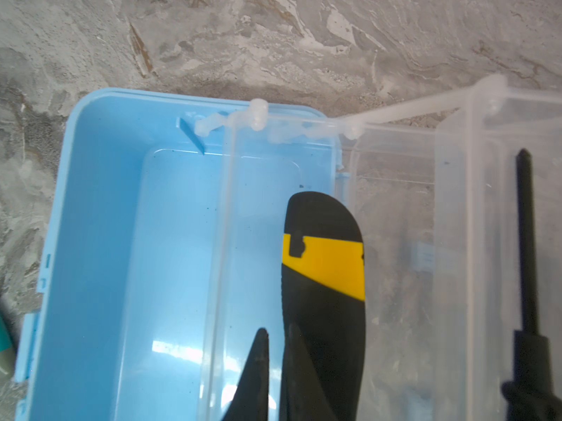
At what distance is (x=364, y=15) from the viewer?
0.22 meters

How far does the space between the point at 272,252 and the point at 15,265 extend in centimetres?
21.5

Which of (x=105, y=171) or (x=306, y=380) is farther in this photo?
(x=105, y=171)

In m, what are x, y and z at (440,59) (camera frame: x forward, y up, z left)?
(0.221, 0.132, -0.147)

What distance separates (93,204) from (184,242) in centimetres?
6.9

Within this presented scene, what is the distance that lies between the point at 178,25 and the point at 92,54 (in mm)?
82

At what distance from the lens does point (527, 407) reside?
0.267 feet

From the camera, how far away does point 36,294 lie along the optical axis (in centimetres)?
18.8

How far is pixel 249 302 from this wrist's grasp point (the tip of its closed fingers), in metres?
0.10

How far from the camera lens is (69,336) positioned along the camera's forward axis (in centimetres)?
13.2

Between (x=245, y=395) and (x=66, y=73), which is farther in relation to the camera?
(x=66, y=73)

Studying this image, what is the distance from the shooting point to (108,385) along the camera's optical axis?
170 mm

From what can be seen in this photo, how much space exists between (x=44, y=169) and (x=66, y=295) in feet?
0.44

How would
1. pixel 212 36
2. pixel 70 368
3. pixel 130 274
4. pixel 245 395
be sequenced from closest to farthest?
pixel 245 395
pixel 70 368
pixel 130 274
pixel 212 36

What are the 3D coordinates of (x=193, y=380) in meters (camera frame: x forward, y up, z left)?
(0.186, -0.127, 0.070)

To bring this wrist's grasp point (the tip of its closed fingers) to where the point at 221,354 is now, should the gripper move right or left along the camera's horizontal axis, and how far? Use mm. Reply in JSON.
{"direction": "left", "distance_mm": 44}

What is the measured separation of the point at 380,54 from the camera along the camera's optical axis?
0.22 metres

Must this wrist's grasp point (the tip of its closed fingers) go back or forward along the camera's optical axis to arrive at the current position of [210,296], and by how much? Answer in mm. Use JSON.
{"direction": "forward", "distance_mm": 96}

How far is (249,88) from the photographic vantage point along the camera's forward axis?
0.689 feet

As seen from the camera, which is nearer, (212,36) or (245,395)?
(245,395)

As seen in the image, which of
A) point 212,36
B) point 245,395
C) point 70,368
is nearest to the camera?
point 245,395

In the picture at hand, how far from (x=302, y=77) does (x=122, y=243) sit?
200 millimetres

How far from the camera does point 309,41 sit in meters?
0.22

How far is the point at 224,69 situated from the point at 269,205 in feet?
0.41

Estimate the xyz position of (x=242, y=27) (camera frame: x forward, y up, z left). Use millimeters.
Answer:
(215, 159, 36)

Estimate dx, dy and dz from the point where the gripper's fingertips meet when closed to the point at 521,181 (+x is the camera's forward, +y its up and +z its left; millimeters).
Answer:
(1, 60, -99)

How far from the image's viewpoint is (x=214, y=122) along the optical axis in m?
0.14
